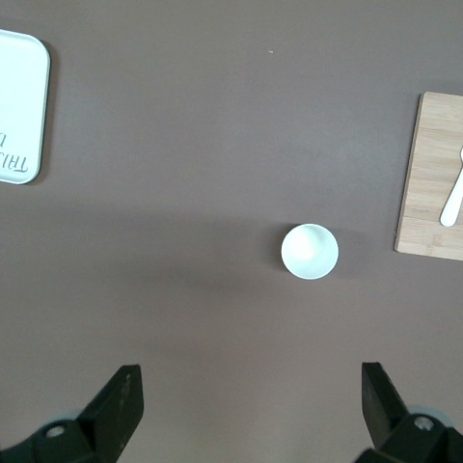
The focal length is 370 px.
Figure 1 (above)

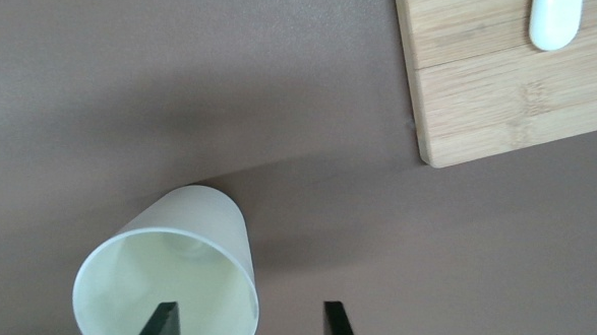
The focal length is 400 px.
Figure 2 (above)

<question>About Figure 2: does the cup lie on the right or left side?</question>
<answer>left</answer>
